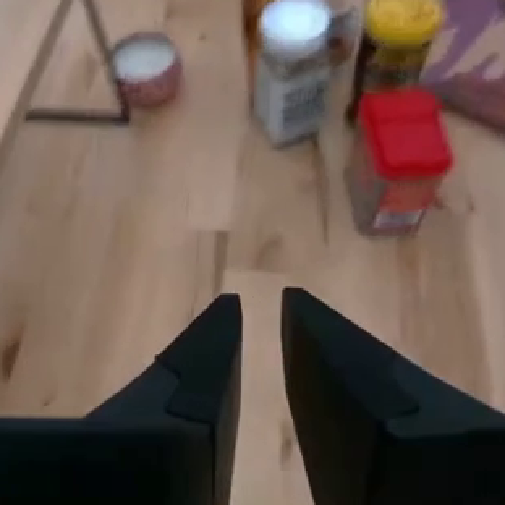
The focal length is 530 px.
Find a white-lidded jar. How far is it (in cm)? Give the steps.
Position in the image: (292, 75)
Edge pixels: (258, 67), (329, 72)
Size in the image = √((329 - 258)² + (72 - 67)²) = 71 px
True size ≈ 4.9 cm
Depth = focal length × true size / size in the image = 530 × 4.9 / 71 = 36.6 cm
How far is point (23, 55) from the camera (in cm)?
28.3
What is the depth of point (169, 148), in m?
0.43
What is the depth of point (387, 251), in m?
0.37
